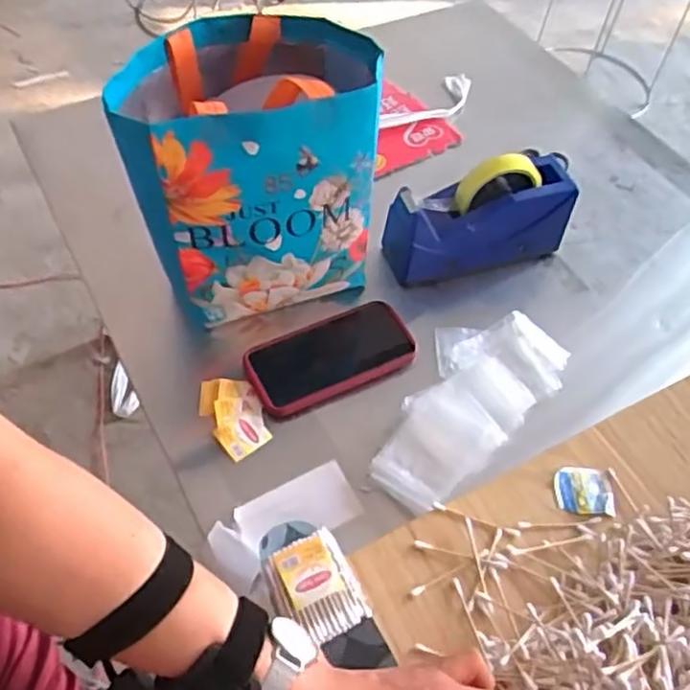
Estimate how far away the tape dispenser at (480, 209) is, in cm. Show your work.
Opposite edges: (381, 238), (578, 193)
Physical size ≈ 22.2 cm
Size in pixels = √((578 - 381)² + (238 - 193)²) = 202 px
Focal length ≈ 690 px
Distance = focal length · physical size / size in pixels = 690 · 22.2 / 202 = 75.8 cm
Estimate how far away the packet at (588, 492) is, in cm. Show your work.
Opposite edges: (553, 492), (613, 492)
Physical size ≈ 5.0 cm
Size in pixels = 613 - 553 = 60 px
Distance = focal length · physical size / size in pixels = 690 · 5.0 / 60 = 57.5 cm
